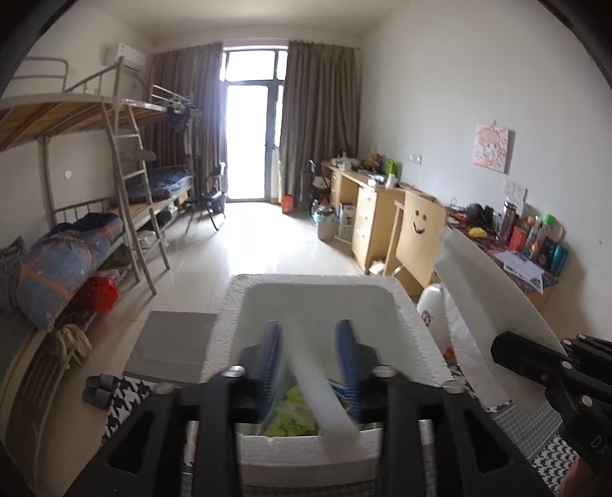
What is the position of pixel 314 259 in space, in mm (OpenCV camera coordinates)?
(63, -61, 2193)

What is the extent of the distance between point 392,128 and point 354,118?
1.112 meters

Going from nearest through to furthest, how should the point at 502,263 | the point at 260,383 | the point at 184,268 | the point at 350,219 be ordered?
the point at 260,383 < the point at 502,263 < the point at 184,268 < the point at 350,219

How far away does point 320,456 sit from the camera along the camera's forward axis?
9.1 centimetres

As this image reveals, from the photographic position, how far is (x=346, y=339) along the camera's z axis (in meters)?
0.099

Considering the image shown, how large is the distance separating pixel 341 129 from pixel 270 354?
3.788m

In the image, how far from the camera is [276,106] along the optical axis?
2.983 meters

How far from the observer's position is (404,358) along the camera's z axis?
17.9 cm

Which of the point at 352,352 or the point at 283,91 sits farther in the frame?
the point at 283,91

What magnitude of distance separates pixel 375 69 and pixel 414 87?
1147 millimetres

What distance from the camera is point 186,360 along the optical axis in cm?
30.7

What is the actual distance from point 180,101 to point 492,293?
322.4 centimetres

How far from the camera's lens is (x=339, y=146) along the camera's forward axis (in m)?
3.307

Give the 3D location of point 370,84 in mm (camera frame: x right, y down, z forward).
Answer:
(892, -2579, 2513)

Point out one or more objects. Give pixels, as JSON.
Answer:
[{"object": "white strip", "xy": [325, 394]}]

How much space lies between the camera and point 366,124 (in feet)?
9.414

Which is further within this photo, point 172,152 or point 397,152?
point 172,152

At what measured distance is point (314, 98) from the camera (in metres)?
2.871
